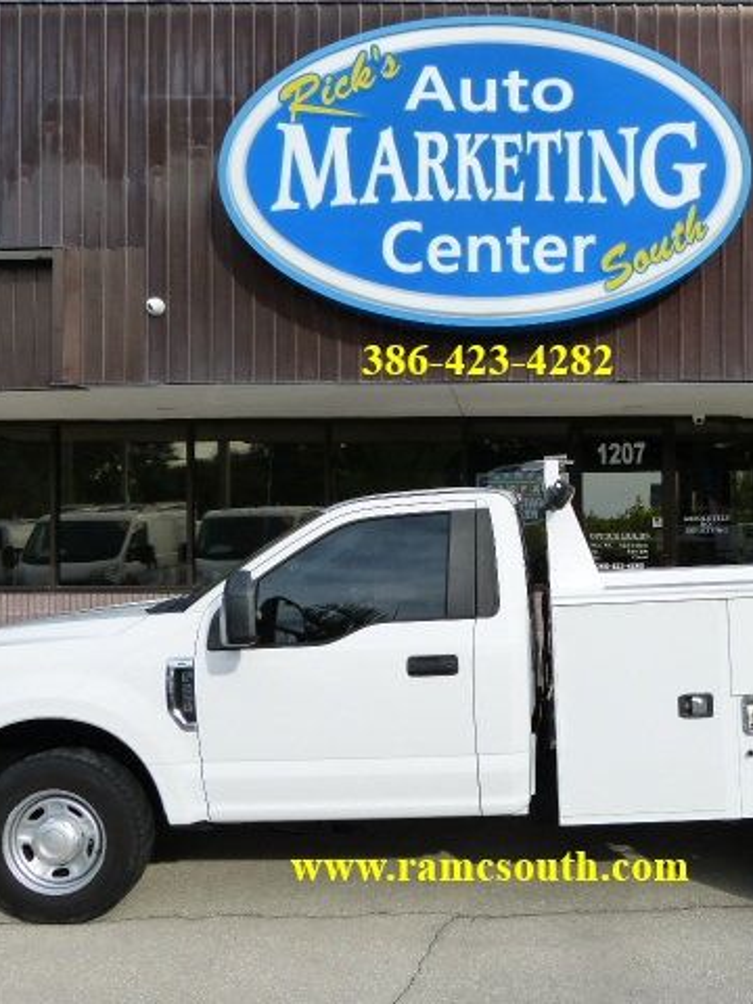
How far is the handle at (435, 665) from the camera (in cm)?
474.5
